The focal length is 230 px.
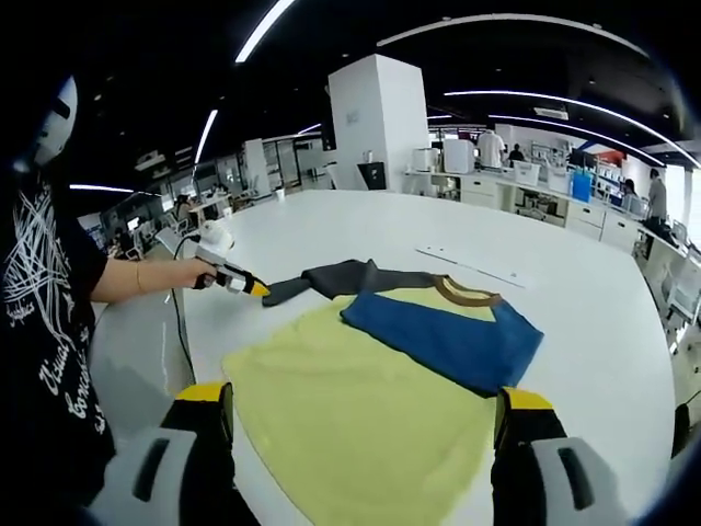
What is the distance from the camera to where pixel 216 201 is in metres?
3.983

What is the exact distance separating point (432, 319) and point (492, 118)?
7.220 metres

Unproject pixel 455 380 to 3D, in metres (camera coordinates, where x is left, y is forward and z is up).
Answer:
(-0.117, 0.254, -0.125)

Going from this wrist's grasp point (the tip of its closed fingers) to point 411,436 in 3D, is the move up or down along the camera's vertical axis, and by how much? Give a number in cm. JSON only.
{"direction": "down", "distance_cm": 11.1}

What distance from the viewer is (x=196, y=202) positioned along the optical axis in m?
4.024

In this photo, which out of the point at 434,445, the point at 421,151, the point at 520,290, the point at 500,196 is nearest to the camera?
the point at 434,445

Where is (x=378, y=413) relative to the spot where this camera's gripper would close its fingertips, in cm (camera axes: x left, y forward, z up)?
(-0.8, 10.6, -9.6)

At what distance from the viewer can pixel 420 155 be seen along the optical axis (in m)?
2.327

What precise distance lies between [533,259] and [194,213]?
5578 millimetres

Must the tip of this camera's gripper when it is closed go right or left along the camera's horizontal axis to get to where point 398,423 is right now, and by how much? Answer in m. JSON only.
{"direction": "right", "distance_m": 0.029}

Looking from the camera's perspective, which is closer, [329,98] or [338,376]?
[338,376]

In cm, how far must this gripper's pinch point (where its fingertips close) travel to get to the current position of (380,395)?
15.2

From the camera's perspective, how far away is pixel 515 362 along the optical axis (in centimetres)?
24.8

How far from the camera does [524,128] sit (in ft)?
13.144

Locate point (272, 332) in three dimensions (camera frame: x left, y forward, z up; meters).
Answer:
(0.155, 0.374, -0.089)

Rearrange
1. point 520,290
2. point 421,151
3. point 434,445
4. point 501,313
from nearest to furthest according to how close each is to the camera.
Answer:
point 434,445 < point 501,313 < point 520,290 < point 421,151

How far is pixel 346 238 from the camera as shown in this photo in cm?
72.0

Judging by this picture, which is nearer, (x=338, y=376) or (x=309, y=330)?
(x=338, y=376)

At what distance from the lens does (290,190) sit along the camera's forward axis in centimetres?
548.3

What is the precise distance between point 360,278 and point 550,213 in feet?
15.254

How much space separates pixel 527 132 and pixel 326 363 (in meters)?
7.150

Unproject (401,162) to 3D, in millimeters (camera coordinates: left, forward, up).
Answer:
(-523, 2702, 1559)

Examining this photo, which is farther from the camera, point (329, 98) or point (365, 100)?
point (329, 98)

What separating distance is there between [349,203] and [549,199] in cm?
414.7

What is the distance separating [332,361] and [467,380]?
0.184 m

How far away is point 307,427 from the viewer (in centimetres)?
22.2

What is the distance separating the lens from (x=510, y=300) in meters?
0.370
